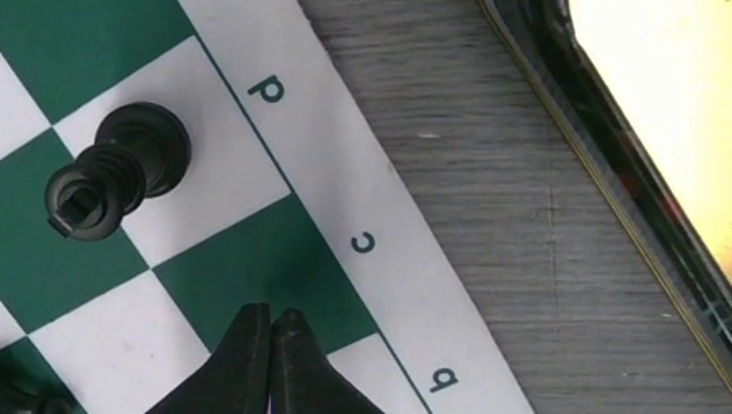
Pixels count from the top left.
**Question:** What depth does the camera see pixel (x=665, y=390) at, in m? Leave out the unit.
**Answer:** 0.162

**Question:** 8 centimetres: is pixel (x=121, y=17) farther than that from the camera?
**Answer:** yes

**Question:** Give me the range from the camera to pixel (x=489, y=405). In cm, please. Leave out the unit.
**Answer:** 16.2

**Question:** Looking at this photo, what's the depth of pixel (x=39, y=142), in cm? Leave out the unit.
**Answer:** 14.3

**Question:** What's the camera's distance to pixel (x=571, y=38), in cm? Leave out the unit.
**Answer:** 8.7

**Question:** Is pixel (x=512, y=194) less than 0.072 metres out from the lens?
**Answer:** no

